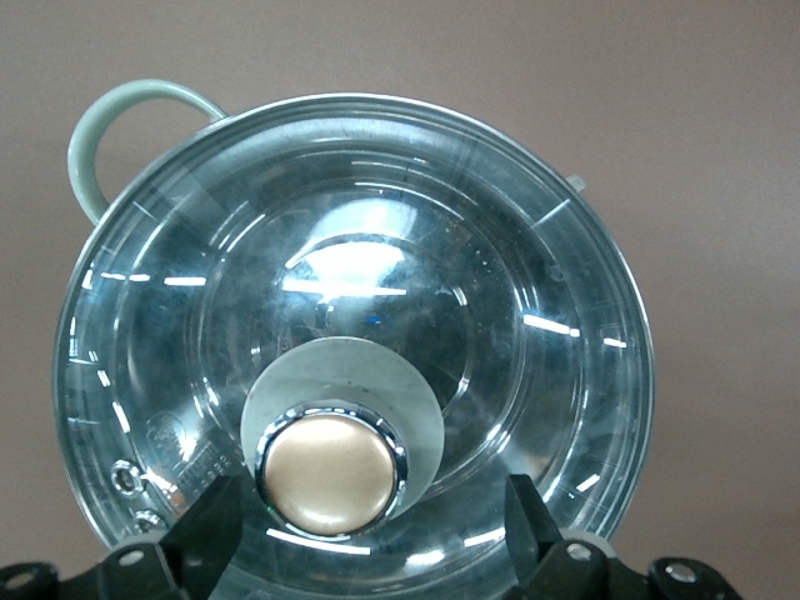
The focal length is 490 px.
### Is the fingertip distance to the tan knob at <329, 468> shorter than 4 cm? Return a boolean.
True

